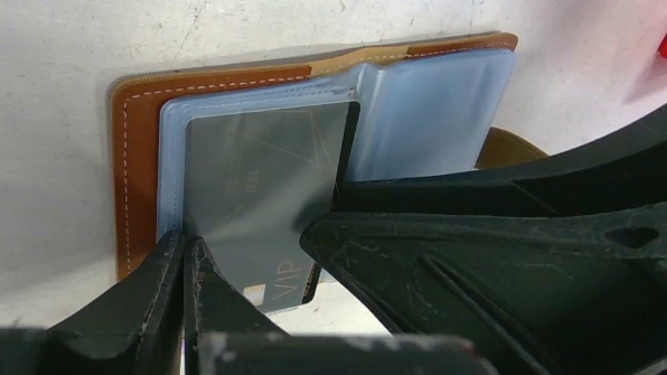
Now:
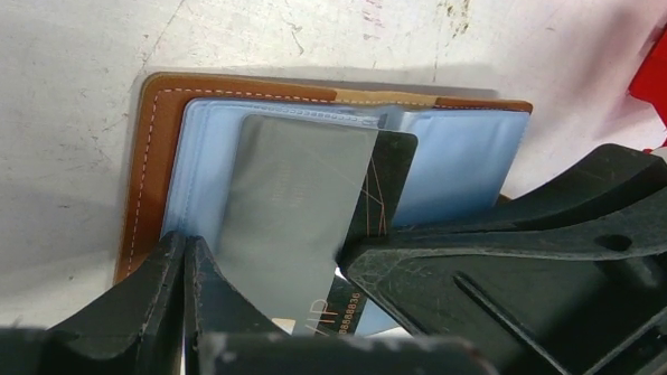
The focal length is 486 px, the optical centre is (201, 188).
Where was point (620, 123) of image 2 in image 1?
[650, 86]
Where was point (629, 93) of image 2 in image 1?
[660, 53]
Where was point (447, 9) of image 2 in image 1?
out of view
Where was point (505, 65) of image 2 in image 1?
[537, 24]
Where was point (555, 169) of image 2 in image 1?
[584, 134]
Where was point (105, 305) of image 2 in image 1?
on the gripper
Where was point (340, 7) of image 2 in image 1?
out of view
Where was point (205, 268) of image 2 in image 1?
on the gripper
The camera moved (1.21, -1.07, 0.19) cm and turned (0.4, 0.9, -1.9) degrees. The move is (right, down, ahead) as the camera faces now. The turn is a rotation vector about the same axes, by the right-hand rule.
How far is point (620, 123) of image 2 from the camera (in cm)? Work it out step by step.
In image 1: (650, 86)
Lens distortion: too large to triangulate
Depth ≈ 27.7 cm
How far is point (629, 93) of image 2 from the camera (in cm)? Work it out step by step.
In image 1: (660, 53)
Lens distortion: too large to triangulate
Depth ≈ 26.1 cm
